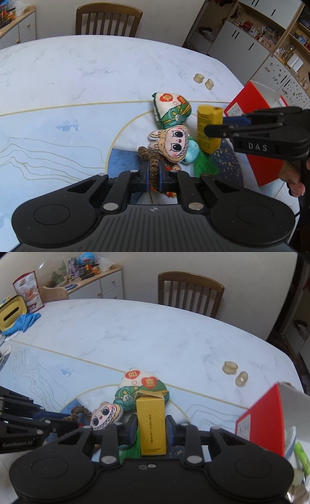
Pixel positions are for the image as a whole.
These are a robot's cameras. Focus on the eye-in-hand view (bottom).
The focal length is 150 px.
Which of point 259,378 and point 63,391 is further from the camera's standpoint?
point 259,378

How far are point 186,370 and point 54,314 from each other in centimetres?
55.9

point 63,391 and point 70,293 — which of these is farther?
point 70,293

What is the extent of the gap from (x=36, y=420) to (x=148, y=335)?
0.294 m

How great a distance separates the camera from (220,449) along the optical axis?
0.209 feet

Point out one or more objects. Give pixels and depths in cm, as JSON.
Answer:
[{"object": "red box", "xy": [263, 417], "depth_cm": 13.5}, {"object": "yellow box", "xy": [152, 422], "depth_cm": 13.4}]

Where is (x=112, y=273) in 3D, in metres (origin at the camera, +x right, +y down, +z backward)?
(-0.303, -0.776, -0.832)

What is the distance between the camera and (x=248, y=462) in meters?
0.048

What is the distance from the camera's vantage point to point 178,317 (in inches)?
15.84

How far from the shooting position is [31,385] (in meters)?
0.239

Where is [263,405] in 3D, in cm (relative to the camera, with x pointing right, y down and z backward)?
(13.6, 3.2, -14.1)

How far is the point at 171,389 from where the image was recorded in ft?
0.813

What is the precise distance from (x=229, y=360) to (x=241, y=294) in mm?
893

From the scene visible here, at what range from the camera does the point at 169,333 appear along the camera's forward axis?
348 millimetres

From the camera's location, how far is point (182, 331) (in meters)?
0.356

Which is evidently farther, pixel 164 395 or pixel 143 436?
pixel 164 395

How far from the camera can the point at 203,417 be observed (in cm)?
21.7

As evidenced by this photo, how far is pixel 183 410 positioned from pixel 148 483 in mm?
188
